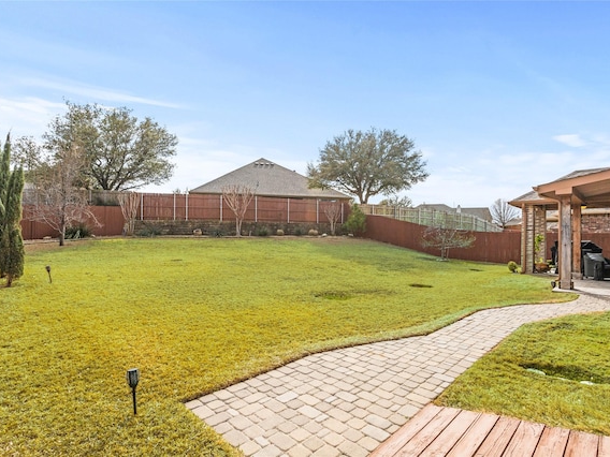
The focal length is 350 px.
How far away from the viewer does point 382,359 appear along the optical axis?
12.2 ft

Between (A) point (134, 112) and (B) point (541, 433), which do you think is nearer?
(B) point (541, 433)

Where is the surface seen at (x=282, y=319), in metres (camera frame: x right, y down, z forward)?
(-0.31, 1.30, 5.08)

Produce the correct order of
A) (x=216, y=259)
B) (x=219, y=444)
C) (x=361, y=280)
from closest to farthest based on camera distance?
(x=219, y=444)
(x=361, y=280)
(x=216, y=259)

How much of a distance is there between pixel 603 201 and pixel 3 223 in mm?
14862

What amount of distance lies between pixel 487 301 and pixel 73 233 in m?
16.0

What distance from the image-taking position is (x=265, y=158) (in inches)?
1171

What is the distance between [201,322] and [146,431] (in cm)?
247

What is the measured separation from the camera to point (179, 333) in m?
4.32

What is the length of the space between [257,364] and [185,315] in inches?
80.0

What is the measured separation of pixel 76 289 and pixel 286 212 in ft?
45.4

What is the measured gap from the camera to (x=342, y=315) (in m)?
5.41

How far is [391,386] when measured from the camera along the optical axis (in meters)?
3.07

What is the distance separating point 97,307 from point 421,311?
5.06 meters

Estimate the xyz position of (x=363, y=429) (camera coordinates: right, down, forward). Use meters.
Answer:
(0.40, 1.38, 2.43)

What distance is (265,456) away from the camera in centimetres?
214

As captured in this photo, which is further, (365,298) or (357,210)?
(357,210)

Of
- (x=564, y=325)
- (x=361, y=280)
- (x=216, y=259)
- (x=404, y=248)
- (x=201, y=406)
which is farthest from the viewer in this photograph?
(x=404, y=248)

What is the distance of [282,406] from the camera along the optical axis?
2.76 metres

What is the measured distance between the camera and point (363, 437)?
2.34m

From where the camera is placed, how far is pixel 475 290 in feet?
26.4

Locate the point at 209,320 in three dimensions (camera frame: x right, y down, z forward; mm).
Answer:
(-1307, 1265, 4900)

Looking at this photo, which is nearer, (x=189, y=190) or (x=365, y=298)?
(x=365, y=298)
